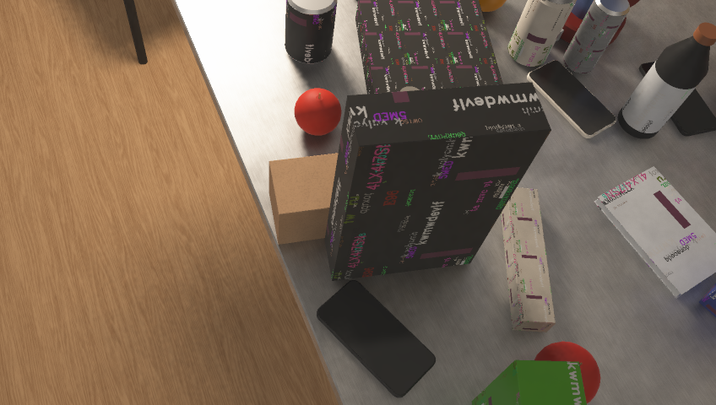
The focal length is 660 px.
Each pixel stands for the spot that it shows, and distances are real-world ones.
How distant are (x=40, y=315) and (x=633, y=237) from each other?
4.560 feet

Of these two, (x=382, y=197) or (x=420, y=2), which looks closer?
(x=382, y=197)

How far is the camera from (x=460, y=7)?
41.89 inches

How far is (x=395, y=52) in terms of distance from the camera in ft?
3.272

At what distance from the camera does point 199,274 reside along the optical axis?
173.9cm

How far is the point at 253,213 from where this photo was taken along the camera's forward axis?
1851 mm

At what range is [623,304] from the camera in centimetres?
87.9

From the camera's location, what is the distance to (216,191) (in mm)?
1871

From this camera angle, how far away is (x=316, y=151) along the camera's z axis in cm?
94.6

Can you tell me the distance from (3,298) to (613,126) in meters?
1.464

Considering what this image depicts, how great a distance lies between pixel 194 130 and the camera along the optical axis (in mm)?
1969

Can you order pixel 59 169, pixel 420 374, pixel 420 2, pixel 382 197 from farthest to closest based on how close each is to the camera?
pixel 59 169
pixel 420 2
pixel 420 374
pixel 382 197

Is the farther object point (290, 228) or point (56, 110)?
point (56, 110)

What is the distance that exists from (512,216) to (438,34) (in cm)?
32.3

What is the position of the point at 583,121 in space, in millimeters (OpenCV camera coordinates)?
(348, -126, 1023)

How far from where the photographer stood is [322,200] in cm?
81.3

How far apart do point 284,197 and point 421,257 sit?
0.188 metres

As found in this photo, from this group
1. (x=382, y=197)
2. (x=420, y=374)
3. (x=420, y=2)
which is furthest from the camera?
(x=420, y=2)

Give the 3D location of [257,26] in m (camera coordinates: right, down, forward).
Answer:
(-0.161, -0.281, 1.056)

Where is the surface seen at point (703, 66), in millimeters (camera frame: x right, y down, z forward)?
(472, -186, 904)

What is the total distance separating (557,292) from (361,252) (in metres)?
0.281

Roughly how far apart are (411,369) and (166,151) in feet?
4.375
